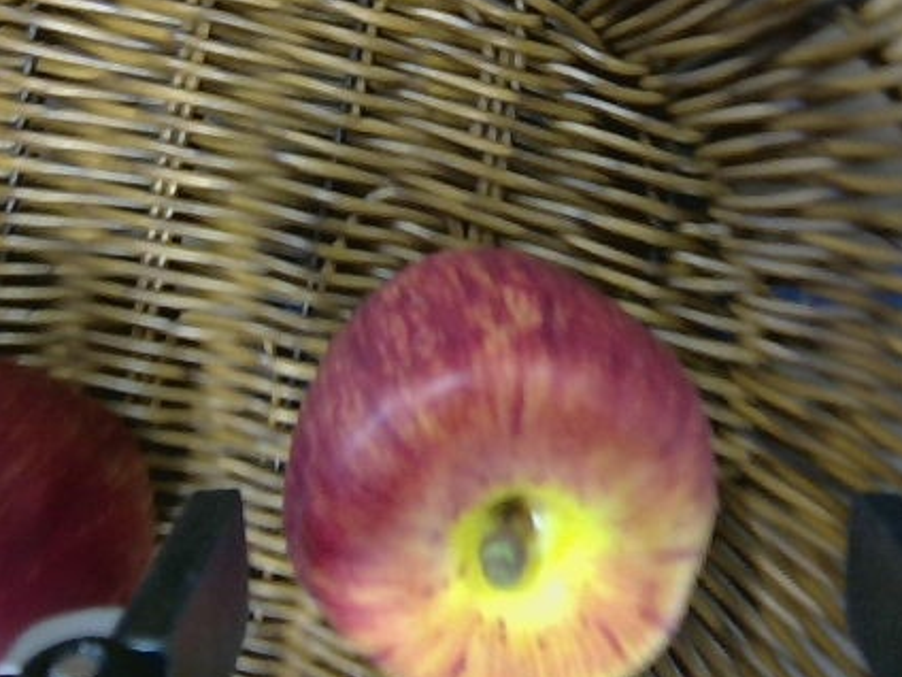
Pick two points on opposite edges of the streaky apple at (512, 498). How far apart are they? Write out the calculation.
Physical size ≈ 7.8 cm
Edge pixels: (330, 347), (673, 633)
Size in the image = √((673 - 330)² + (633 - 347)²) = 447 px
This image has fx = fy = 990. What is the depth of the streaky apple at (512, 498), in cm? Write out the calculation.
Depth = focal length · physical size / size in the image = 990 · 7.8 / 447 = 17.3 cm
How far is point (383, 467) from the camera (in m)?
0.163
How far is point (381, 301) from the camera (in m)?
0.185
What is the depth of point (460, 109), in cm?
21.5
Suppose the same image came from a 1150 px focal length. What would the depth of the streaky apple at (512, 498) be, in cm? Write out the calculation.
Depth = focal length · physical size / size in the image = 1150 · 7.8 / 447 = 20.1 cm
